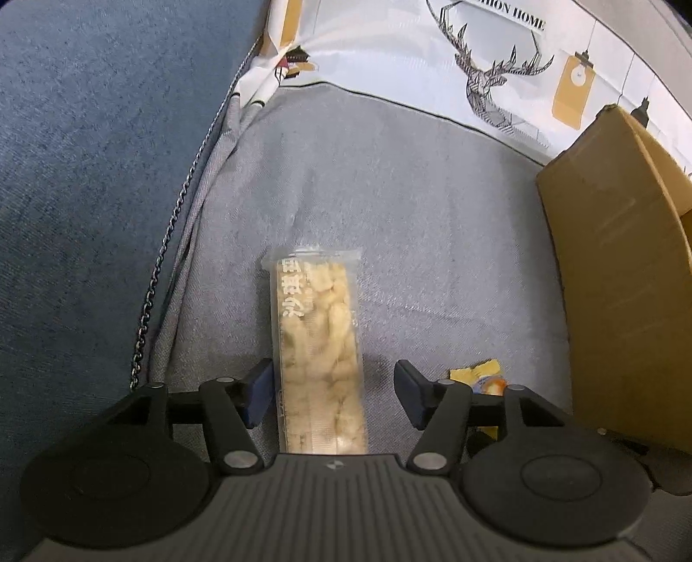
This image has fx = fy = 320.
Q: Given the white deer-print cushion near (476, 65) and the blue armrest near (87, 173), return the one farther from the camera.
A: the white deer-print cushion
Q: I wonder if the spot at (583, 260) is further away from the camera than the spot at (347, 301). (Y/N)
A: Y
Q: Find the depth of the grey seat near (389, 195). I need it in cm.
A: 22.3 cm
